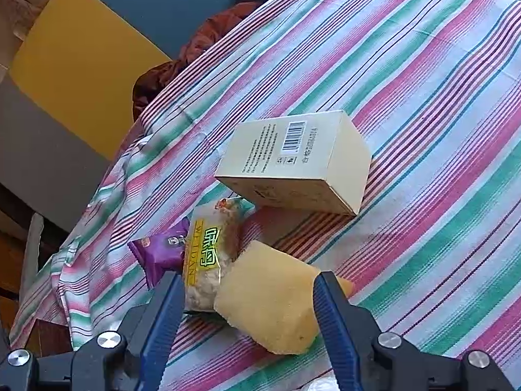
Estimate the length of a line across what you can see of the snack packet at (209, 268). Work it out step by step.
Real size ≈ 9.0 cm
Opposite edges: (205, 311), (217, 201)
Size in the image = sqrt((217 - 205)^2 + (311 - 201)^2) = 111 px
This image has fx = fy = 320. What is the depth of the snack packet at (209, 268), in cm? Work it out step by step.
Depth = focal length * real size / size in the image = 320 * 9.0 / 111 = 25.9 cm
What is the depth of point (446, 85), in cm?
19.5
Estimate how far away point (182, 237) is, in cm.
28.9
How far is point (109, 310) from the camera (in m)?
0.340
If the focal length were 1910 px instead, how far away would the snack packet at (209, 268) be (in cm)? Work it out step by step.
Depth = focal length * real size / size in the image = 1910 * 9.0 / 111 = 154.9 cm
